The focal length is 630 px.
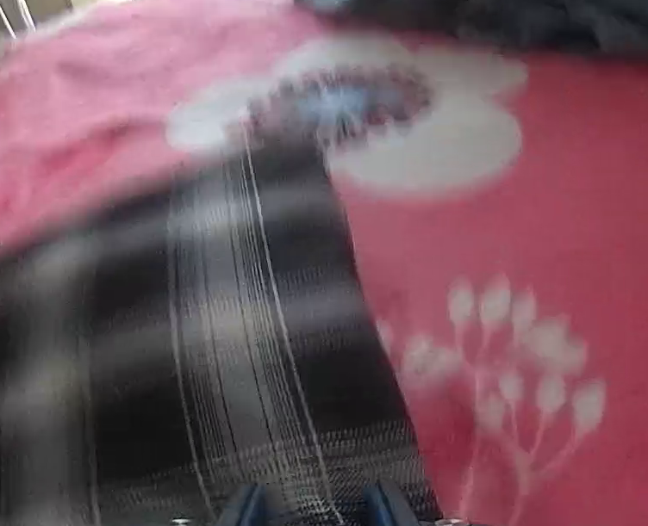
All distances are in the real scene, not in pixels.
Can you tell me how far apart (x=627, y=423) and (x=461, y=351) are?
6.2 centimetres

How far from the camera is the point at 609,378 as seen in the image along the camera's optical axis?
194 millimetres

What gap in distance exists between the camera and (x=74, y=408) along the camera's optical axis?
17.9 cm

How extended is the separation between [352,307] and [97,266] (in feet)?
0.308

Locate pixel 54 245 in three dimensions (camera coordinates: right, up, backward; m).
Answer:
(-0.108, 0.009, -0.243)

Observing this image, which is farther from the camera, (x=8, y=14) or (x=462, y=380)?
(x=8, y=14)

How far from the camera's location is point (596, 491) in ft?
0.534

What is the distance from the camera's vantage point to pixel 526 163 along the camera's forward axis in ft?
0.997

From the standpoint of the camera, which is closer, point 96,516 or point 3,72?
point 96,516

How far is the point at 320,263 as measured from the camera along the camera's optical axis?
8.46 inches

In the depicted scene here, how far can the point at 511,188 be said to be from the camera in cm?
28.9

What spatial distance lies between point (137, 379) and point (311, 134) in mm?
218

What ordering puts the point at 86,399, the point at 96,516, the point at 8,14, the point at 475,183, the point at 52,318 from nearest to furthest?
the point at 96,516, the point at 86,399, the point at 52,318, the point at 475,183, the point at 8,14

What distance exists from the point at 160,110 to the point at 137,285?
268 mm

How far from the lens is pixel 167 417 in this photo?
0.167 metres

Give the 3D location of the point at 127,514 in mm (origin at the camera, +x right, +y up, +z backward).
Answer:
(-49, -62, -146)

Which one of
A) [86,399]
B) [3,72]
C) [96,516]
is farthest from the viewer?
[3,72]

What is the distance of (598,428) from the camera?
0.180 metres

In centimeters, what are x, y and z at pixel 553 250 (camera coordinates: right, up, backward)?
(9.2, 0.6, -24.8)

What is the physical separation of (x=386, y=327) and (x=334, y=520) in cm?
10.3

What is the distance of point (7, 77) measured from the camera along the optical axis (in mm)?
631

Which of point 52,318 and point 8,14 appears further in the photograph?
point 8,14

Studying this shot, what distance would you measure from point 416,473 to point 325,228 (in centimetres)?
10.6
